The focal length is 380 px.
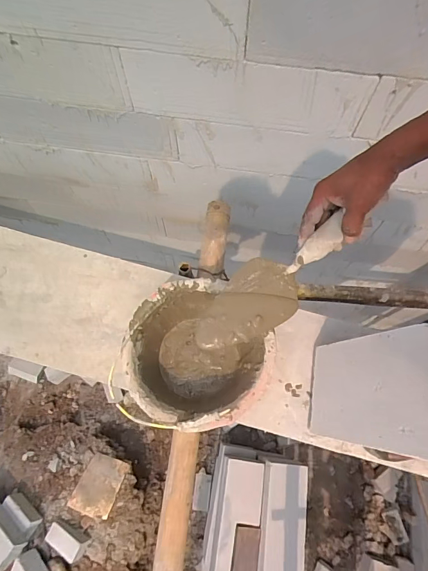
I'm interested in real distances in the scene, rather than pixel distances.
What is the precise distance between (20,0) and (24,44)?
0.126 metres

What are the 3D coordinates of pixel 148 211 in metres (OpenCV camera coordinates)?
(-0.288, -0.325, 1.676)

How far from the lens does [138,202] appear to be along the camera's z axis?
1.602 m

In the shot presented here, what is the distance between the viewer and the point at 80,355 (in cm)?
92.7

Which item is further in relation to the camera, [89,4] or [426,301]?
[426,301]

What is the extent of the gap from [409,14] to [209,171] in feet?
2.361

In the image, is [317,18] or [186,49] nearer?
[317,18]

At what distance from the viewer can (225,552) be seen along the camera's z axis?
1.974 m

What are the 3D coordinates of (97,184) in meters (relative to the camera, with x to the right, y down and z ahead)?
(-0.468, -0.403, 1.522)

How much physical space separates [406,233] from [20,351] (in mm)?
1435

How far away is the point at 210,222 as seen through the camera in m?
1.179

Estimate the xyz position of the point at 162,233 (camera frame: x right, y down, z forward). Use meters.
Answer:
(-0.254, -0.258, 1.867)

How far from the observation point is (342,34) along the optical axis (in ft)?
2.595

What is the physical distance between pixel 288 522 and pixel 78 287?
5.830ft

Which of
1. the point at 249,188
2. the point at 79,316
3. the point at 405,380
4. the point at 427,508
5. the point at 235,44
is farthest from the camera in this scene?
the point at 427,508

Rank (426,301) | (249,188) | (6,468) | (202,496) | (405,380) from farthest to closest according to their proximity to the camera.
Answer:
1. (202,496)
2. (6,468)
3. (249,188)
4. (426,301)
5. (405,380)

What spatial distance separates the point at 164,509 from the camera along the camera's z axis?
0.927 metres

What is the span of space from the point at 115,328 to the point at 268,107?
705 millimetres

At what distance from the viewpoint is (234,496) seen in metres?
2.019

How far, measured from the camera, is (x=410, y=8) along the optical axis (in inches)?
28.25

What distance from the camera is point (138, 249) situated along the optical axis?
7.185 ft

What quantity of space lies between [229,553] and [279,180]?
1.885 metres
